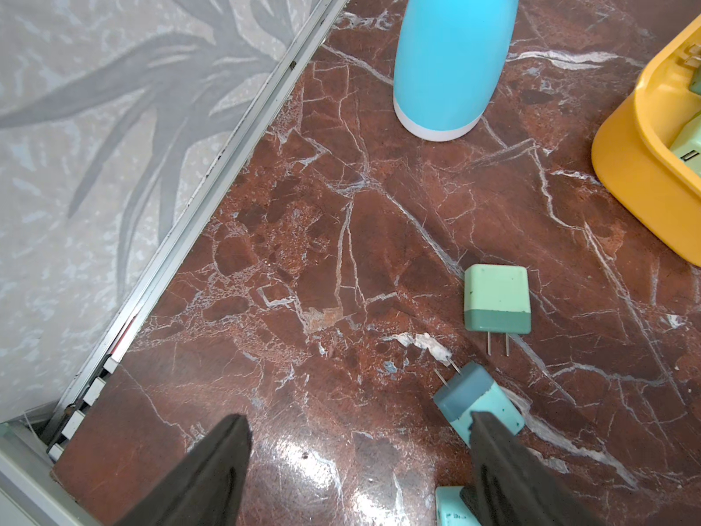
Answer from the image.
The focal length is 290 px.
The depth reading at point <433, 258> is 0.245 m.
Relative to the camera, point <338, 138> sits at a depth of 0.273 m.
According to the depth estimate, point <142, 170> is 0.270 m from the camera.
